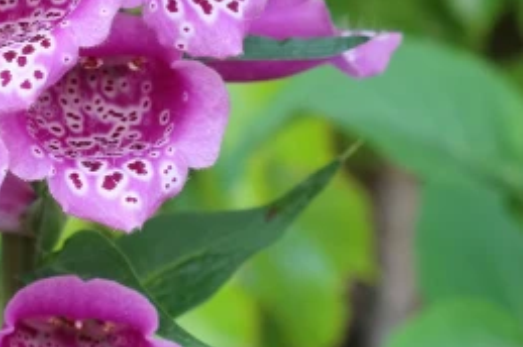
Measured from the camera, the drooping flower bell seen at column 3, row 3 is 36.6 centimetres away.
In this image, the depth of the green leaf seen at column 190, row 247 is roughly 38.8 centimetres.
The camera depth at the spot at column 83, row 255 is 37.6 centimetres.
As far as I can tell, the spot at column 25, row 63 is 35.0 centimetres from the camera.
In this image, the depth of the spot at column 174, row 91 is roughly 36.7 centimetres.
As far as I can tell, the spot at column 93, row 136 is 36.7 centimetres from the camera.
